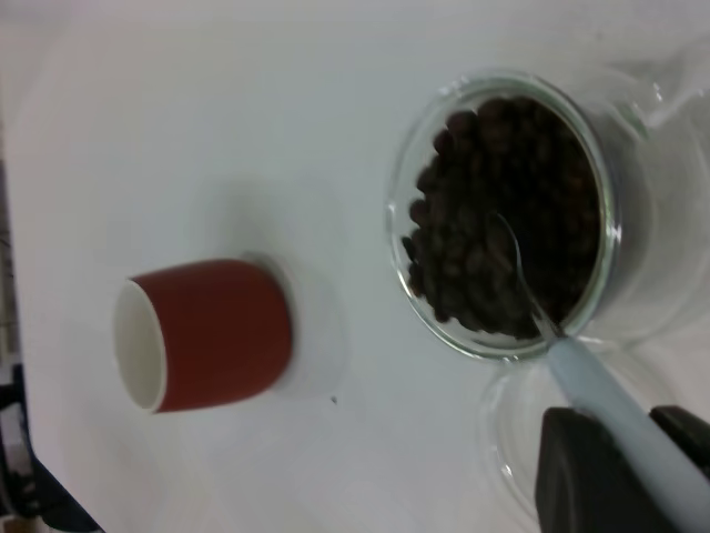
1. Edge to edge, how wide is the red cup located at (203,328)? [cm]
11.1 centimeters
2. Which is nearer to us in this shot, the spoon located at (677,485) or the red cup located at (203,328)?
the spoon
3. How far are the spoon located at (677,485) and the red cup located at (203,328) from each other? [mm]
304 millimeters
